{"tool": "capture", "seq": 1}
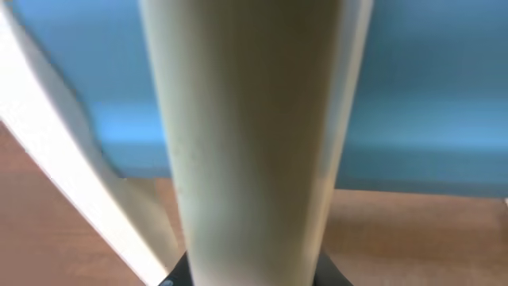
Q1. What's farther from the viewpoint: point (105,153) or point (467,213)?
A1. Point (467,213)

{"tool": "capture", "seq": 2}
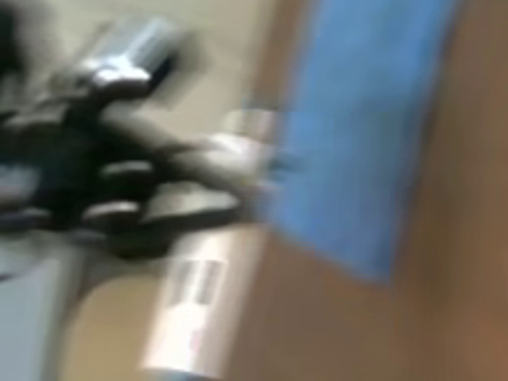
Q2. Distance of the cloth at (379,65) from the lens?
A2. Approx. 62.7 cm

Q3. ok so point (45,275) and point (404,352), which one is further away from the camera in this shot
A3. Point (45,275)

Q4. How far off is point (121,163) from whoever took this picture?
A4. Approx. 41.2 cm

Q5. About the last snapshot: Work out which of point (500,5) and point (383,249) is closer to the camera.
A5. Point (500,5)

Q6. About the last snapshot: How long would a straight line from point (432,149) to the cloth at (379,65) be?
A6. Approx. 13.5 cm

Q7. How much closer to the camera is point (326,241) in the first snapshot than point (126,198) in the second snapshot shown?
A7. 14.1 cm

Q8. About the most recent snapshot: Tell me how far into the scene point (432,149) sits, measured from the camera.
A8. Approx. 51.7 cm

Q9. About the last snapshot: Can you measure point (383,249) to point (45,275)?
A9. Approx. 121.0 cm

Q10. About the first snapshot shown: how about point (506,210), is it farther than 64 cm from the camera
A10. No

